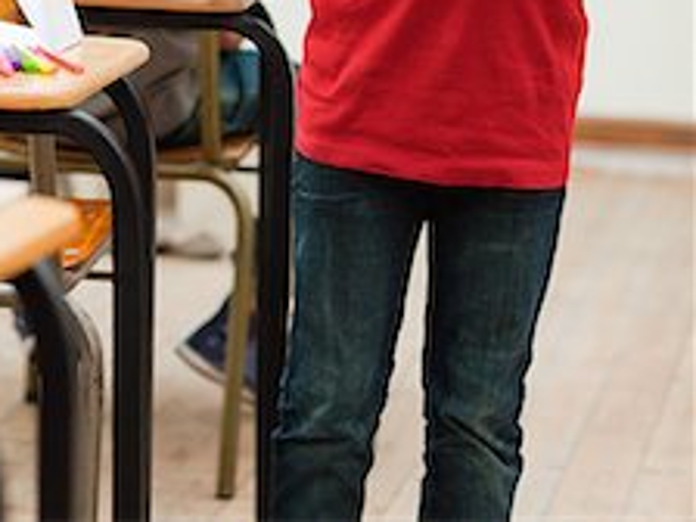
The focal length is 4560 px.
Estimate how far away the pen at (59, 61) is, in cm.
450.5
